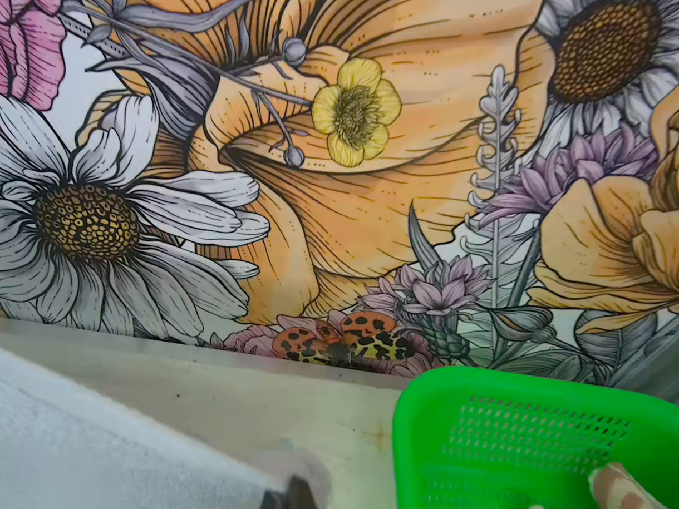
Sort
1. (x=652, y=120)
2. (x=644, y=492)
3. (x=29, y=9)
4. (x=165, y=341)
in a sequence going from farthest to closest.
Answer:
(x=165, y=341), (x=644, y=492), (x=652, y=120), (x=29, y=9)

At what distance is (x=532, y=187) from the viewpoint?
0.986 feet

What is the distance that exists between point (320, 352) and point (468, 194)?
0.221 m

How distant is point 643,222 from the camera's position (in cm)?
31.8

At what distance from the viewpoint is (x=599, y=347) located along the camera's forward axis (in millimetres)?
404

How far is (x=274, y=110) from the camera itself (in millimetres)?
266

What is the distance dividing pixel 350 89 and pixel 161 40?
0.126 meters

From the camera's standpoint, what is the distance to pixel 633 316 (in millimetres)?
376

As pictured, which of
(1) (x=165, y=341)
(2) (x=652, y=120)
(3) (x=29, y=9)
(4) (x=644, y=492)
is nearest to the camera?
(3) (x=29, y=9)

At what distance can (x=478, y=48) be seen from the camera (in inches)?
9.76

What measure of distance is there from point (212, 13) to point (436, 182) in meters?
0.185

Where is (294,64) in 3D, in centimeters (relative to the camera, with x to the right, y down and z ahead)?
(-3.2, -11.4, 24.9)

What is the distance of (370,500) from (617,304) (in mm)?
272

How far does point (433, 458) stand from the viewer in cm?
33.5

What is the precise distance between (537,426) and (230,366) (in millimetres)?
284

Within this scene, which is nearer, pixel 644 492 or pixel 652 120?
pixel 652 120

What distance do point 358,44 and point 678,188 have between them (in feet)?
0.798

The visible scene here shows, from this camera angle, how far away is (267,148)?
0.282 m

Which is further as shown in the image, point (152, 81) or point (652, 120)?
point (652, 120)

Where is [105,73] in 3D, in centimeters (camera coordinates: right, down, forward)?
(-16.4, -11.7, 24.9)

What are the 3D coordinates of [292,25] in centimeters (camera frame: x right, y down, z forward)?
(-3.1, -13.0, 23.7)

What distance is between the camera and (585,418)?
1.049 feet

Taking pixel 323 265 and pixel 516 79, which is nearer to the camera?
pixel 516 79
